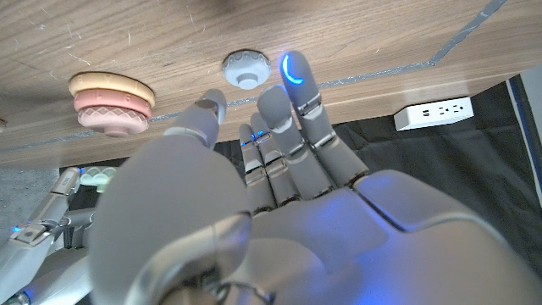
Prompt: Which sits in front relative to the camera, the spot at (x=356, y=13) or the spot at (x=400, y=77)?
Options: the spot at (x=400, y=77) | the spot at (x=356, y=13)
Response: the spot at (x=356, y=13)

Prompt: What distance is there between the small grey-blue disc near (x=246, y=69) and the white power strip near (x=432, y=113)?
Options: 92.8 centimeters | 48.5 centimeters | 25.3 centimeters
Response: 48.5 centimeters

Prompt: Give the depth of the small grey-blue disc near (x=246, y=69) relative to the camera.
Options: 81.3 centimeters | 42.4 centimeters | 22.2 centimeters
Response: 22.2 centimeters

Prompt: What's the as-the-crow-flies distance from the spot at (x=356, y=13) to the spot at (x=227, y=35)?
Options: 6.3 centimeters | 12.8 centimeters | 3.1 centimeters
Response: 12.8 centimeters

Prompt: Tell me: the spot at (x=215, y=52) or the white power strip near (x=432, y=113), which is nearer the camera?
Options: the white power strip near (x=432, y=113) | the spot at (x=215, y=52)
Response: the spot at (x=215, y=52)

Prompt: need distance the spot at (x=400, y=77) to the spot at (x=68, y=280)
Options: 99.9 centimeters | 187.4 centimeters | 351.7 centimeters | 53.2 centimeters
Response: 53.2 centimeters

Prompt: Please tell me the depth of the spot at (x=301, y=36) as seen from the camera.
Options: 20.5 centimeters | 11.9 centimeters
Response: 20.5 centimeters

